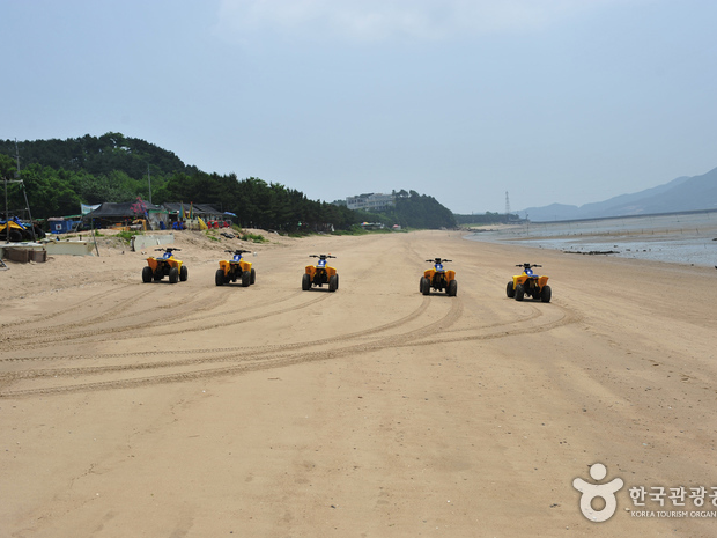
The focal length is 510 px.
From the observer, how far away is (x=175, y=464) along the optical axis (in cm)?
386

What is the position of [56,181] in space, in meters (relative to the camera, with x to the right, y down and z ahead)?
(-36.57, -10.61, 61.17)

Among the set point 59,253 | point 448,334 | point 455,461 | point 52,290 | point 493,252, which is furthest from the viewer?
point 493,252

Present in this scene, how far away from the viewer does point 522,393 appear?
5.75 metres

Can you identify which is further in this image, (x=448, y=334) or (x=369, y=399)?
(x=448, y=334)

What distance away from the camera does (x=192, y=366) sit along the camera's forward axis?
21.7 feet

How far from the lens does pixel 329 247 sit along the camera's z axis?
151ft

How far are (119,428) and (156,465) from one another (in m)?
0.90

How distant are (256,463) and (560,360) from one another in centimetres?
504

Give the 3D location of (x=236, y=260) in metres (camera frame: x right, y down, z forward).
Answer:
(-3.67, -0.24, 15.21)

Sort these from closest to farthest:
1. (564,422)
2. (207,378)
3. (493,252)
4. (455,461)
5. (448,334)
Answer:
(455,461)
(564,422)
(207,378)
(448,334)
(493,252)

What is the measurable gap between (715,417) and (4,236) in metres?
22.7

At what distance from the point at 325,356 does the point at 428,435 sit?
115 inches

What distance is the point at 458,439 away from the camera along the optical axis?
4.48 meters

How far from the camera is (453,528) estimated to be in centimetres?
319

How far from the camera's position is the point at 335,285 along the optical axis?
14.4 meters

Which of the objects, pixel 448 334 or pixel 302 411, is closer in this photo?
pixel 302 411

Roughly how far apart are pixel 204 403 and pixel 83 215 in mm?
47895

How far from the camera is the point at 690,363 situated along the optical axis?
23.5 feet

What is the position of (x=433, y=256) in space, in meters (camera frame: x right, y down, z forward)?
(5.15, -0.87, 34.87)

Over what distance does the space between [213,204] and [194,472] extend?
6077 cm

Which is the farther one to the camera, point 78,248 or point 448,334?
point 78,248

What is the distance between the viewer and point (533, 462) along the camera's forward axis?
13.4ft
